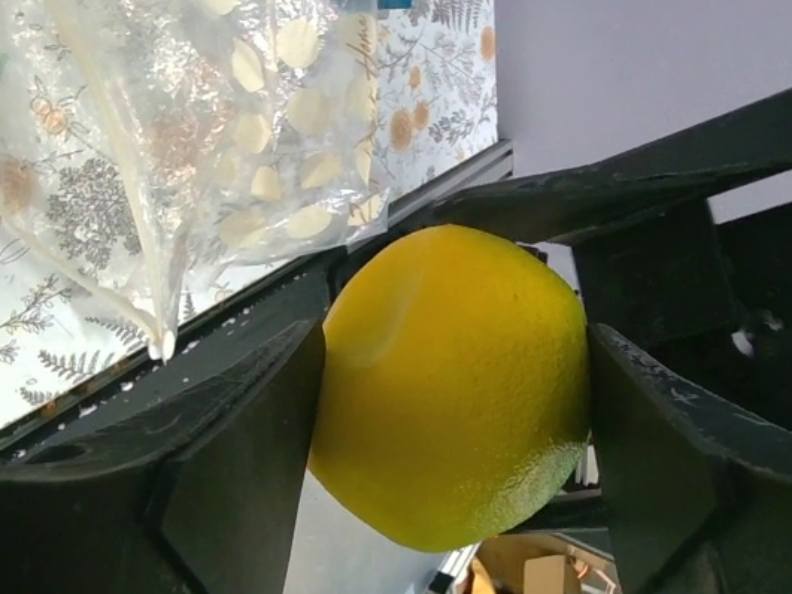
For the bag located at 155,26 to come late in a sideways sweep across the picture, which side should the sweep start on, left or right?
right

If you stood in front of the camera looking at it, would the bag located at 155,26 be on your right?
yes

